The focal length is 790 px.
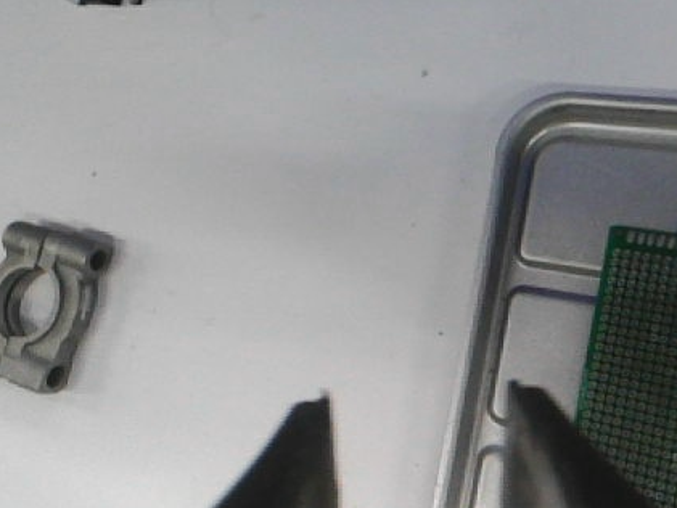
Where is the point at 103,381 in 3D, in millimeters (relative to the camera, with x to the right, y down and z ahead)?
(-77, 42, 272)

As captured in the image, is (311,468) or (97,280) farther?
(97,280)

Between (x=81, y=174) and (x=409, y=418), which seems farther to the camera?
(x=81, y=174)

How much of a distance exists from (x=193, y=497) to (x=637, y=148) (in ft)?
0.55

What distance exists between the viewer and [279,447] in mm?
98

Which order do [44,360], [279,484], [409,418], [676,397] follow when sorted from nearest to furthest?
[279,484] < [676,397] < [409,418] < [44,360]

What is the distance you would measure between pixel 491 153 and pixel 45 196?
0.16m

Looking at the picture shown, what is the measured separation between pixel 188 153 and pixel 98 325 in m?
0.07

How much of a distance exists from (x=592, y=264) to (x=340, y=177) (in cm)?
8.3

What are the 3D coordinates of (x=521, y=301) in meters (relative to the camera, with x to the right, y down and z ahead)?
(0.051, 0.013, 0.217)

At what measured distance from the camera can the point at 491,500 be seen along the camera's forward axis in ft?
0.69

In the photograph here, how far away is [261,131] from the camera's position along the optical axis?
26.4cm

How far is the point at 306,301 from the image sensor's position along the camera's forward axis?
24.7 cm

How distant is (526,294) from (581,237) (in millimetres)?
22

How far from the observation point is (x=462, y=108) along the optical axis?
0.24 meters

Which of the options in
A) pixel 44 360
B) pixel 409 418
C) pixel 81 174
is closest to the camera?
pixel 409 418

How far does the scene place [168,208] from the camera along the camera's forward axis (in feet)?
0.90

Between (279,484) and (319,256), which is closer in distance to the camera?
(279,484)

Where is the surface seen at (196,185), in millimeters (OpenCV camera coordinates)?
(-47, -23, 271)

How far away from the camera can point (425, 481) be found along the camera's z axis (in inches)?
8.78

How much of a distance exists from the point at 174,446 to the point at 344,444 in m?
0.06

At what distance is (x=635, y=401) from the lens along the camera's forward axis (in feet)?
0.66

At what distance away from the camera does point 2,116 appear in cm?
31.2
